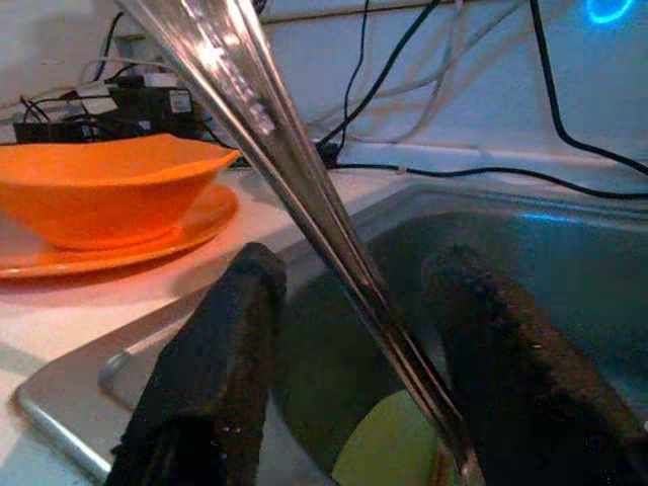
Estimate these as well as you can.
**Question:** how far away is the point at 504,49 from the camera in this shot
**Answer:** 0.439m.

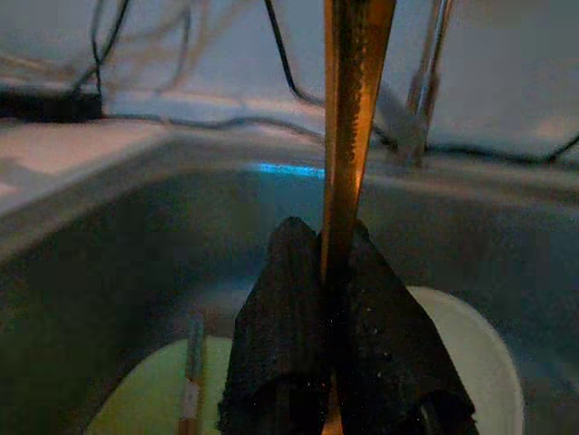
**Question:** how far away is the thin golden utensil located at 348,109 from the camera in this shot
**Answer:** 0.059m.

